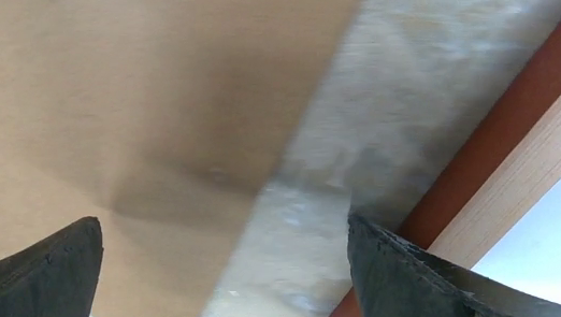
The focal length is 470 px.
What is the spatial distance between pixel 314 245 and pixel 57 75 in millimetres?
99

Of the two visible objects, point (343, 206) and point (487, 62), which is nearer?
point (487, 62)

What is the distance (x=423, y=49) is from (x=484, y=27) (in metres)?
0.014

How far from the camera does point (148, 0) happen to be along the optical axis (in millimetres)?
119

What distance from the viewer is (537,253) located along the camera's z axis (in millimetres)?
154

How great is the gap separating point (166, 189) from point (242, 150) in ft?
0.104

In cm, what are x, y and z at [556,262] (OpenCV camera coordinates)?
(8.5, 3.2, 15.5)

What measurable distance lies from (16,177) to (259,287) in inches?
3.83

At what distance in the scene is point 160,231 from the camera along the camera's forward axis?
0.542 feet

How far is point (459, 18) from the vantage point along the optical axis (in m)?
0.116

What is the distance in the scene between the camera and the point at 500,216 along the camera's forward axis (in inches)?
5.06

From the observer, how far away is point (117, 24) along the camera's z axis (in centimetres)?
12.3

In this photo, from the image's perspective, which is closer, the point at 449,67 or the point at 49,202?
the point at 449,67

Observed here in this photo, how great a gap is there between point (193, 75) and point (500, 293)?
90 millimetres

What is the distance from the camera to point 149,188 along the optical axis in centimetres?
15.4

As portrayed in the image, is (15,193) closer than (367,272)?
No

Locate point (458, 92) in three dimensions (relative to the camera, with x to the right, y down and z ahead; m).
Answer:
(0.046, -0.017, 0.126)

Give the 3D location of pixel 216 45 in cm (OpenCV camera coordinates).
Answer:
(-1.8, -3.0, 12.4)

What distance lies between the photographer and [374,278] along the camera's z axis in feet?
0.408

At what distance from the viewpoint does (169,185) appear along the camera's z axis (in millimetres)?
153

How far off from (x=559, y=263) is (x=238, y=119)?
110 mm
